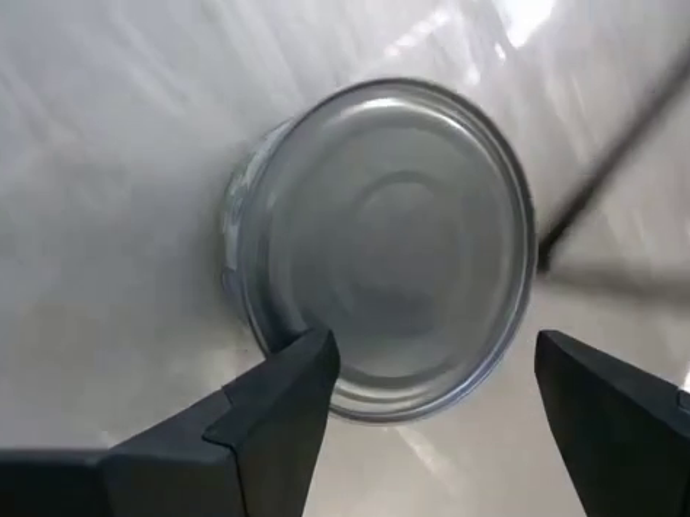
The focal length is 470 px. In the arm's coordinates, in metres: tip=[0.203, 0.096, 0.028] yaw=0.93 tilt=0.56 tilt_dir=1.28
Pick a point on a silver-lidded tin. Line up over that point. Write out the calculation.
Silver-lidded tin: at (387, 270)
Going straight down, the gripper lands at: (418, 341)
Gap right in the picture ≈ -0.007 m
Gap up in the picture ≈ 0.018 m
Picture right, in the arm's axes = (cos(yaw), sin(yaw)) = (cos(0.93), sin(0.93)) = (0.598, 0.802)
Picture up, in the arm's axes = (-sin(yaw), cos(yaw)) = (-0.802, 0.598)
Move = gap right * picture right + gap up * picture up = -0.007 * (0.598, 0.802) + 0.018 * (-0.802, 0.598) = (-0.019, 0.005) m
New position = tip + move = (0.203, 0.096) + (-0.019, 0.005) = (0.184, 0.101) m
Distance to move = sqrt((-0.019)^2 + 0.005^2) = 0.01965 m
Lined up to begin with (within 0.02 m)? 0.01965 < 0.02, so yes
